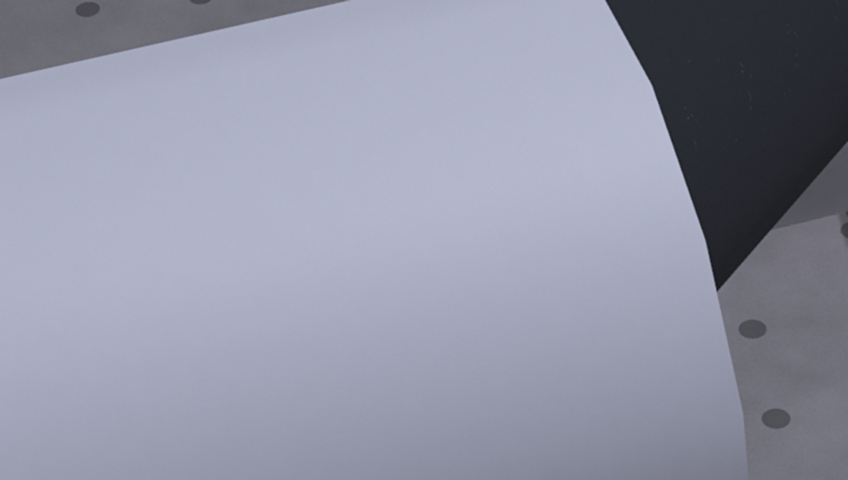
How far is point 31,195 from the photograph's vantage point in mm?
405

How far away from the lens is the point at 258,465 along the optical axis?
0.40 m

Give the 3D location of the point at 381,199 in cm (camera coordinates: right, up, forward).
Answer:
(-0.5, 0.5, 40.5)

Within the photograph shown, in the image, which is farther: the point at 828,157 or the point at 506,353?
the point at 828,157

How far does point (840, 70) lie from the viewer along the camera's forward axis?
693 millimetres

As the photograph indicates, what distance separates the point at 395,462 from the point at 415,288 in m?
0.02

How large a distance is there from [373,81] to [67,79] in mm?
40

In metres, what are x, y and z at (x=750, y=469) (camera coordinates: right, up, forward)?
(0.119, -0.084, 1.273)

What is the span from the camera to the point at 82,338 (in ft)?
1.30

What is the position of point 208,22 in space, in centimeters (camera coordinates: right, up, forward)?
(-9.2, 9.3, 149.0)

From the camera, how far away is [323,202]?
0.40 meters

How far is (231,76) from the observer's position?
41.9 centimetres

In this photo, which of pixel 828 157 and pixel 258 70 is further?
pixel 828 157

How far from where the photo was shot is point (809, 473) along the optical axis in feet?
4.17

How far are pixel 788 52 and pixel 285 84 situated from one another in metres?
0.24

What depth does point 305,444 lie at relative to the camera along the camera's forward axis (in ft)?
1.31

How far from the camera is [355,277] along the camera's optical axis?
401 mm
